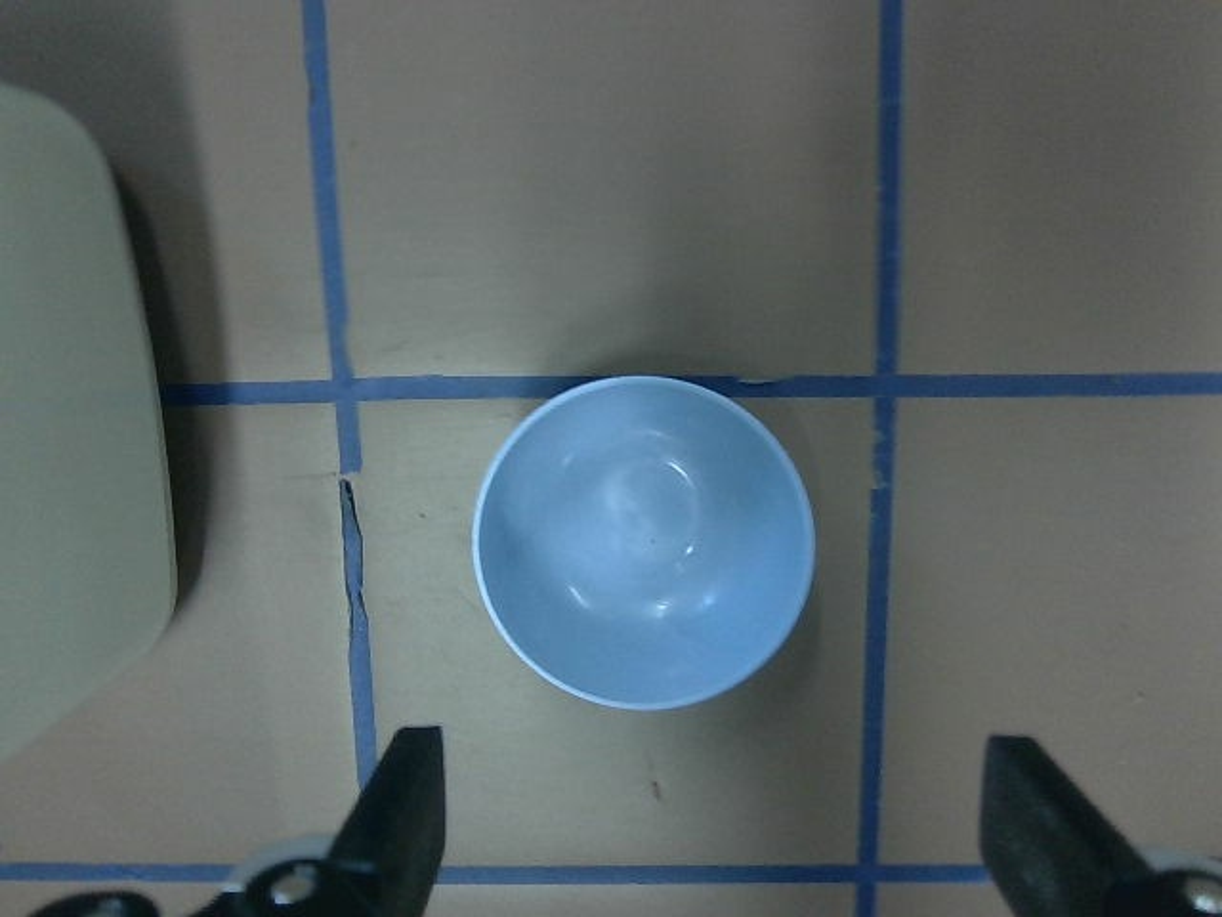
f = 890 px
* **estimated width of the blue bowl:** 14 centimeters
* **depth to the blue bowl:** 41 centimeters
